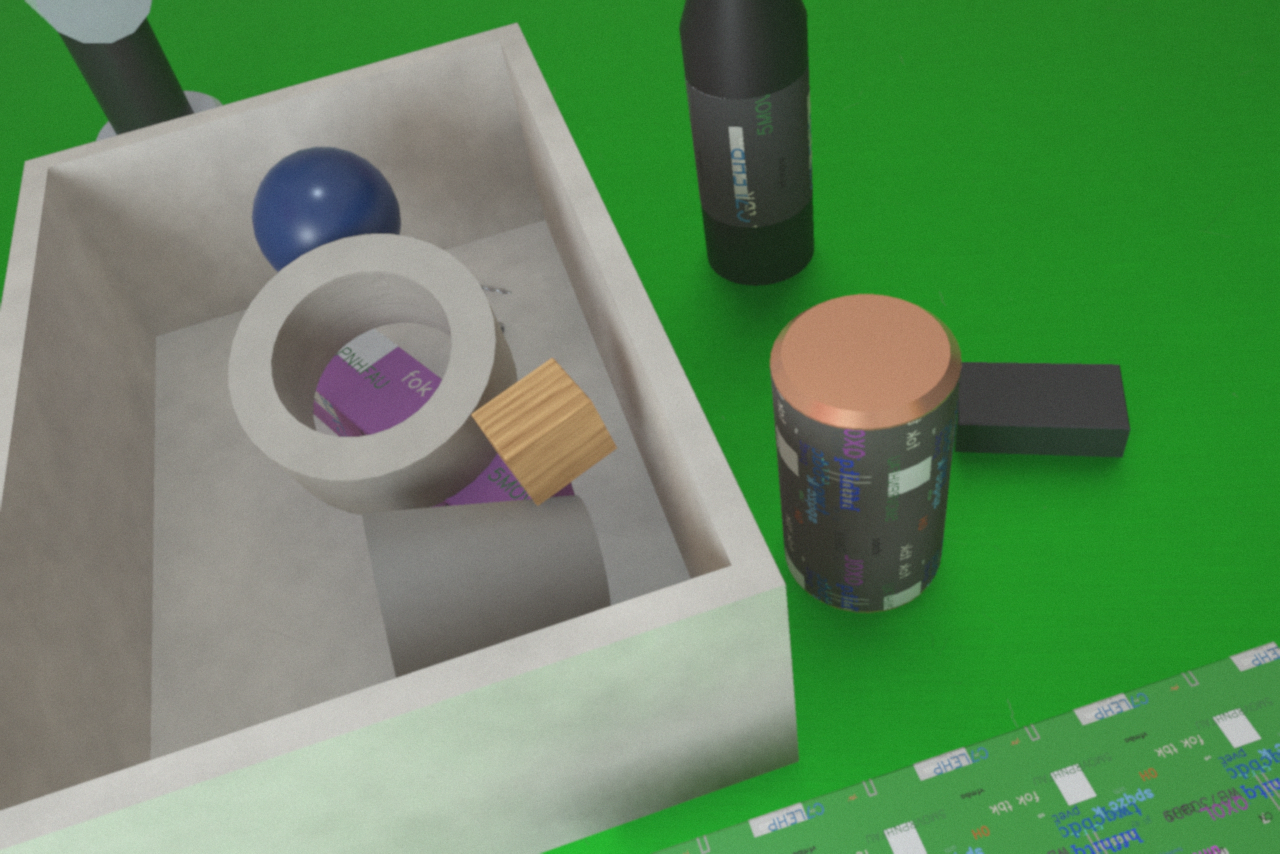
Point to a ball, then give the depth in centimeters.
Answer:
(320,203), 48.3 centimeters

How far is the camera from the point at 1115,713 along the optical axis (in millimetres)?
356

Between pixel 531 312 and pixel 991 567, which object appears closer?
pixel 991 567

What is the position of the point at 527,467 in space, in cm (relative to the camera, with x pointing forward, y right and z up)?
(41.2, -4.2, -1.5)

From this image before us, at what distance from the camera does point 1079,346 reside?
538 mm

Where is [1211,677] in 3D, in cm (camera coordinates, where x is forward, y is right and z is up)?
(36.0, 18.6, -8.1)

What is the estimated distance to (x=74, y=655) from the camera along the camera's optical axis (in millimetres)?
419

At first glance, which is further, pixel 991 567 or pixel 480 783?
pixel 991 567

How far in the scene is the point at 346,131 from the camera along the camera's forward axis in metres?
0.586

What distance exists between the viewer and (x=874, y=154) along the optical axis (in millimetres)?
664

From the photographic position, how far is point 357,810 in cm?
35.0

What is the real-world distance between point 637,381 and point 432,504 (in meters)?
0.109

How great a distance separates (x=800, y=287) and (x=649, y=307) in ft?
0.638

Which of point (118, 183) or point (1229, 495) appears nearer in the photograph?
point (1229, 495)

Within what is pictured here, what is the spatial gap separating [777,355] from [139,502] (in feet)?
1.074

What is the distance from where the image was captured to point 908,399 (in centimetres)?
36.9

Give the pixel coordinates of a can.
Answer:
(864, 448)

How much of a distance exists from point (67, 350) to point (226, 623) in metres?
0.145

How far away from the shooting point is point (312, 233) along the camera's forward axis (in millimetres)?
485
